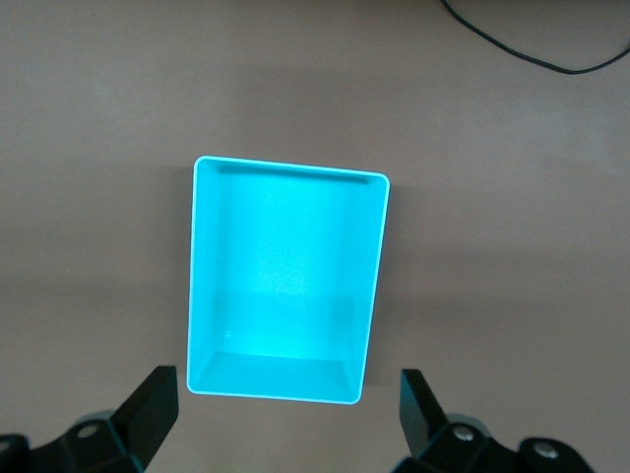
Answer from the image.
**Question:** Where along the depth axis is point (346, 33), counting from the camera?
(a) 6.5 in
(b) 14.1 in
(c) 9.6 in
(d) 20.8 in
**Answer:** (d) 20.8 in

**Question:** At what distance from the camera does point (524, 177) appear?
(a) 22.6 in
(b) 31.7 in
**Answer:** (a) 22.6 in

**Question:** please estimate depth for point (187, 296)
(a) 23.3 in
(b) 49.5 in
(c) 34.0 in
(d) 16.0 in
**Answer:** (a) 23.3 in

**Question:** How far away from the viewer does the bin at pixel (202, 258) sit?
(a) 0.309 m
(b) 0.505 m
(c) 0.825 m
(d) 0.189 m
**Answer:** (b) 0.505 m

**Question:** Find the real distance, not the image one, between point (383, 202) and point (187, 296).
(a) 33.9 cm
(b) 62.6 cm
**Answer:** (a) 33.9 cm

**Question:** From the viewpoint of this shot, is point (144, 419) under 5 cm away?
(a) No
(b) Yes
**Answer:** (a) No

